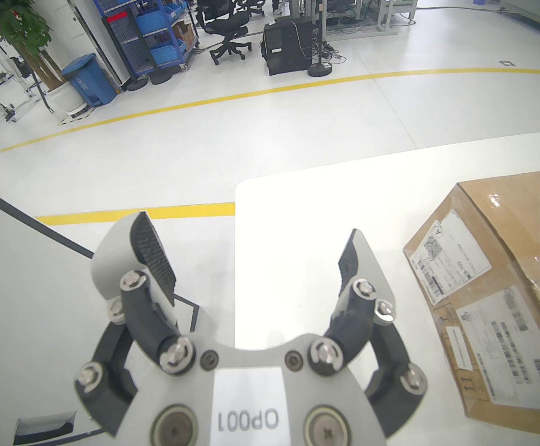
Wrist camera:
(1) From this vantage point, how far off is the blue wheeled bin?
Solution: ~7.6 ft.
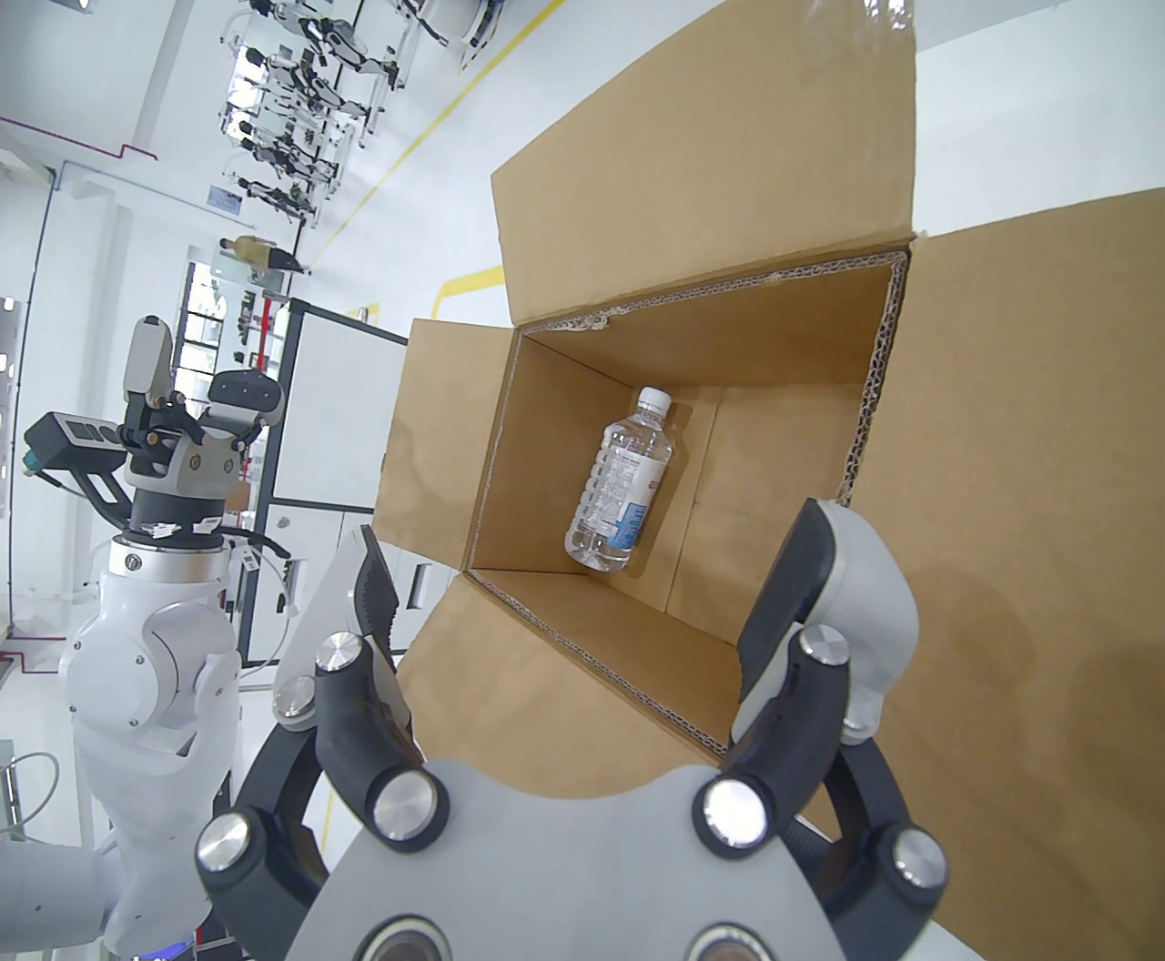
(2) From this vantage point, how far off is the bottle?
Solution: ~1.4 ft.
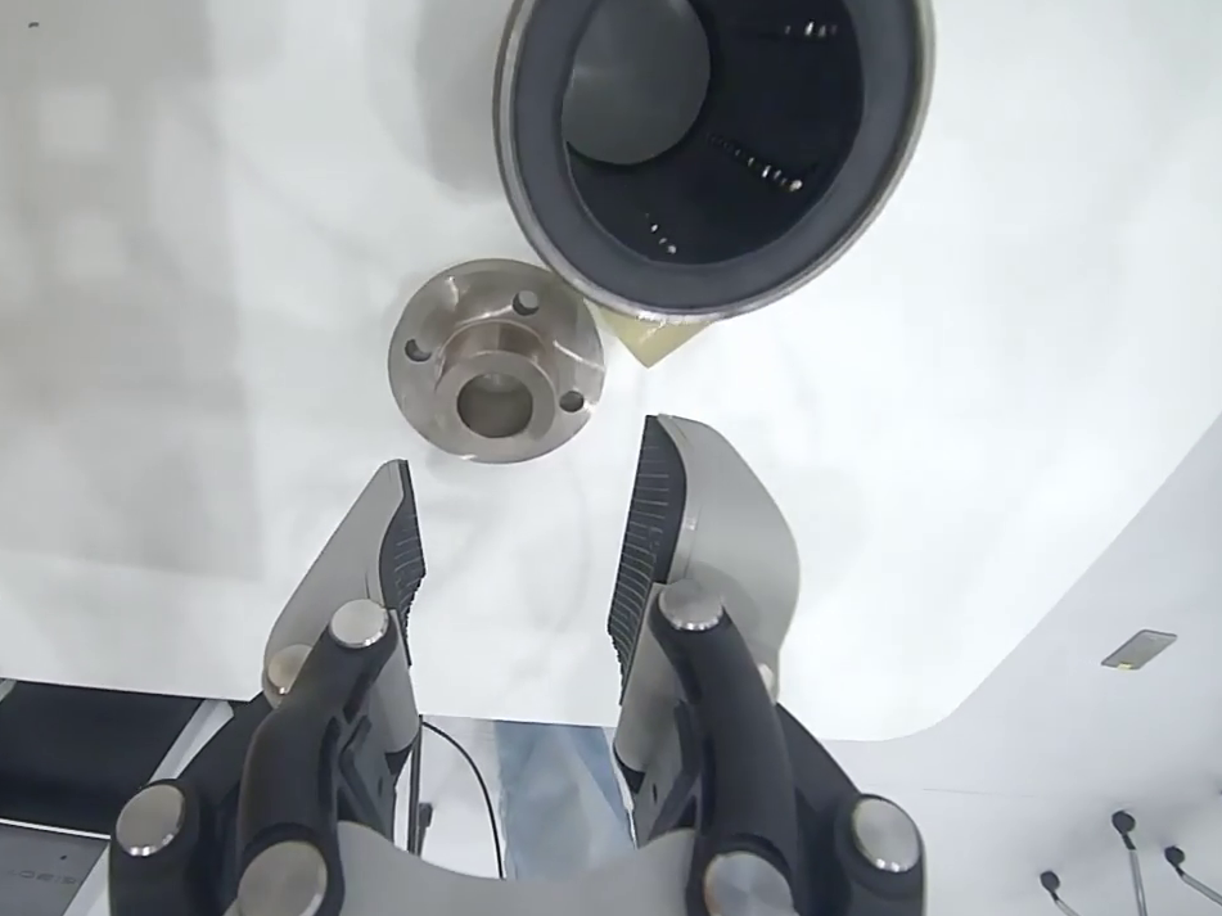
(3) From this vantage point, how far off is the metal flange?
Solution: ~0.5 ft.
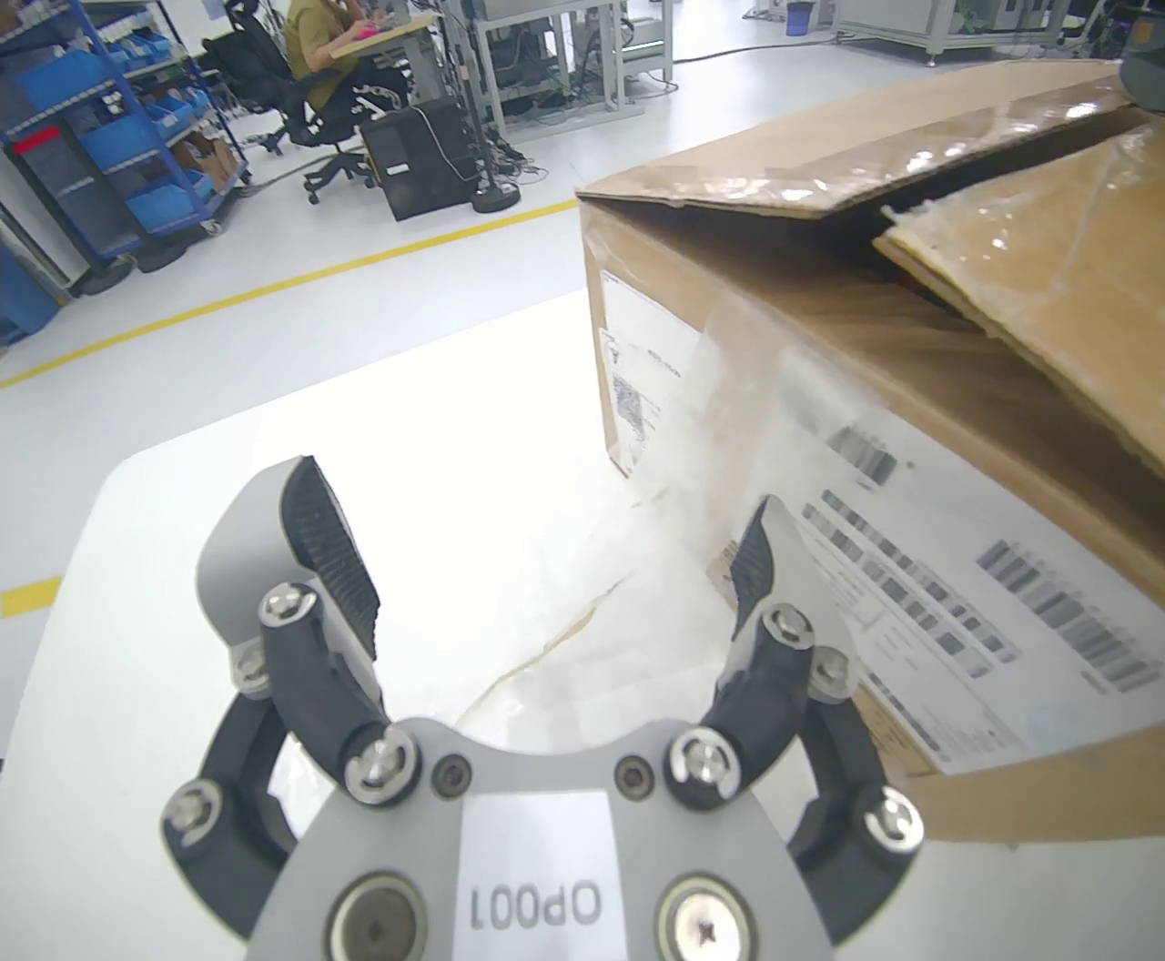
(4) From this vantage point, how far off is the black computer tower?
Solution: ~6.9 ft.
